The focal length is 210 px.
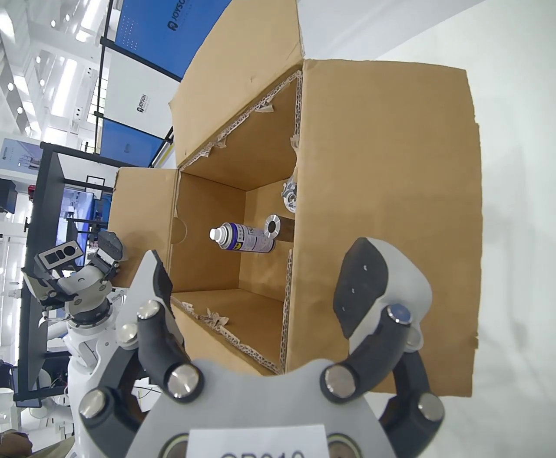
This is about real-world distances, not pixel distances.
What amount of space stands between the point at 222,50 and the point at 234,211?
28.4cm

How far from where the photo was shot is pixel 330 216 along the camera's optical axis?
0.442 feet

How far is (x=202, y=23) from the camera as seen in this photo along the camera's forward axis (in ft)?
5.976

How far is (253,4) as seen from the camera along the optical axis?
0.183 m

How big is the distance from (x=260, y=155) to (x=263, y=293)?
0.243 metres

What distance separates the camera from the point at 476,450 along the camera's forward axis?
6.40 inches

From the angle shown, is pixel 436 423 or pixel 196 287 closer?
pixel 436 423

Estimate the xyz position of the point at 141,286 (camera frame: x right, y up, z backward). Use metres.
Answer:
(-0.057, -0.024, -0.092)

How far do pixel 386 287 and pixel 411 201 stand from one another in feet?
0.250

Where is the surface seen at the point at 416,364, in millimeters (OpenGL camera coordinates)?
(53, -48, -76)

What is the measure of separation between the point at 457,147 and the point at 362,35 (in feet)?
4.582

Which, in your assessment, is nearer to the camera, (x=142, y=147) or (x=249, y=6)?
(x=249, y=6)

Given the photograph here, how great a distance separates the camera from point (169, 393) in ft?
0.178

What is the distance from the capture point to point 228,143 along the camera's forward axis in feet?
0.884

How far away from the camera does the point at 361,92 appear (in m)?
0.136

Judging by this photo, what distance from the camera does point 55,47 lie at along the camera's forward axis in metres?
2.984

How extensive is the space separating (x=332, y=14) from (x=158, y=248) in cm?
174.0

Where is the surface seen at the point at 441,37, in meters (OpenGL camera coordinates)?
(0.196, 0.228, -0.214)

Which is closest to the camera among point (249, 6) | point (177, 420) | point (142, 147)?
point (177, 420)

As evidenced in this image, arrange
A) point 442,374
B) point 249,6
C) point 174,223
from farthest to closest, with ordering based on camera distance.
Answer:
point 174,223
point 249,6
point 442,374

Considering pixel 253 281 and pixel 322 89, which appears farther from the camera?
pixel 253 281

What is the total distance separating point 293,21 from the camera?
15.1 centimetres

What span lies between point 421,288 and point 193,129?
1.103 feet
